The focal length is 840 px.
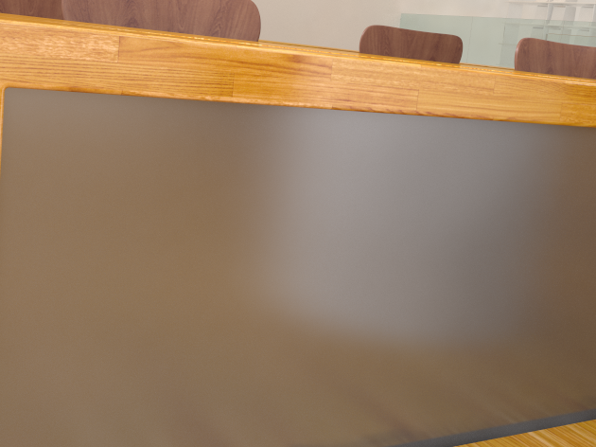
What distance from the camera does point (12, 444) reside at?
709 millimetres

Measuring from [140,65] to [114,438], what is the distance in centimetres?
32

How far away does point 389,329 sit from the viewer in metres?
0.87

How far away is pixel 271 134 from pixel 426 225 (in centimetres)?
21

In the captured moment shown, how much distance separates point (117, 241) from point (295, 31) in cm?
1237

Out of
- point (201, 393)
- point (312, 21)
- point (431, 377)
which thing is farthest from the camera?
point (312, 21)

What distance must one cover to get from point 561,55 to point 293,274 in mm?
1600

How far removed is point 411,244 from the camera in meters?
0.85

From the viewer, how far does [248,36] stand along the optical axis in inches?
65.9

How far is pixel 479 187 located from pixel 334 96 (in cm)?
21

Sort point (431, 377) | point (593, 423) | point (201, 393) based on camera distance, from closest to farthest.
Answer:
point (201, 393)
point (431, 377)
point (593, 423)

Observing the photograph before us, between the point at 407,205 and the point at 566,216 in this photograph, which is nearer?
the point at 407,205

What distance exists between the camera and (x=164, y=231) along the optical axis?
0.73 m

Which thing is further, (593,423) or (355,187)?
(593,423)

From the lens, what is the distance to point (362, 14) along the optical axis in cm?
1319

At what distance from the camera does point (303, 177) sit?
2.55ft

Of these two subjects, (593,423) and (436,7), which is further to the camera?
(436,7)

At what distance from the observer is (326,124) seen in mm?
775

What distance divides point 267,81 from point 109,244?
19 cm

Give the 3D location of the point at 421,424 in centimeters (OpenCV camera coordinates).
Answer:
(13, 22, 92)

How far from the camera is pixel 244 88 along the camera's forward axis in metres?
0.72

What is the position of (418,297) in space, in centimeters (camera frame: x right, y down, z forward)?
(13, 8, 88)

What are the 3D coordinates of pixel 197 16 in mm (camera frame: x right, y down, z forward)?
(-196, -403, 1628)
